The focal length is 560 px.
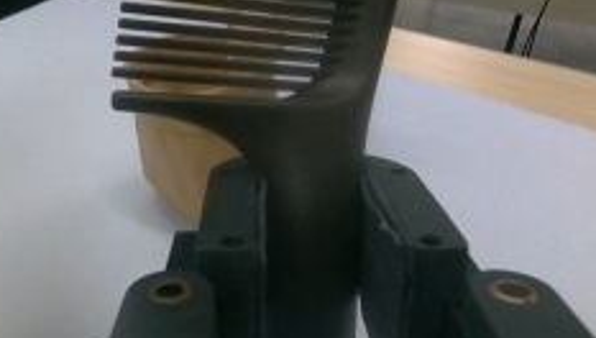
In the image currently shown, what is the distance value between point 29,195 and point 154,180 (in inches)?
3.45

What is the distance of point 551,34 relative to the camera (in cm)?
180.6

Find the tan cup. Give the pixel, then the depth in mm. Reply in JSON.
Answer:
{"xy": [182, 157], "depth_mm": 256}

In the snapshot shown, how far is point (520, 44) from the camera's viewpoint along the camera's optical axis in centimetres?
182.7

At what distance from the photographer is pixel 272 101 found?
3.40 inches

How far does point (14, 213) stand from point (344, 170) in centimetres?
27.2

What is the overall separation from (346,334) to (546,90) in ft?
1.171

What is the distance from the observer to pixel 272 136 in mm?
87

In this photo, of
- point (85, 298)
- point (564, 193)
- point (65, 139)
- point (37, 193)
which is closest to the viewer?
point (85, 298)

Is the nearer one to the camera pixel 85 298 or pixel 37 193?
pixel 85 298

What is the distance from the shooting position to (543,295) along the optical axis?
7.1 cm

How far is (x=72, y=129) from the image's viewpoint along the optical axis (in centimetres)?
36.6

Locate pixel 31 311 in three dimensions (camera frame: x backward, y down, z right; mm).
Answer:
(-247, 65, -123)

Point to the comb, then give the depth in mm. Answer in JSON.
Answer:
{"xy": [280, 26], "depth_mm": 87}

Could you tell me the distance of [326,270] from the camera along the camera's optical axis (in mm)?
91

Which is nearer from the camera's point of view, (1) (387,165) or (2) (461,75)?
(1) (387,165)

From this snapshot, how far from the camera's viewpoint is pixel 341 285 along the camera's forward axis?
92 mm

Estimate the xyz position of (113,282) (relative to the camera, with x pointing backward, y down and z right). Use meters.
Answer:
(-0.257, 0.054, -0.087)

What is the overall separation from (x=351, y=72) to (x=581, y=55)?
1.835 metres
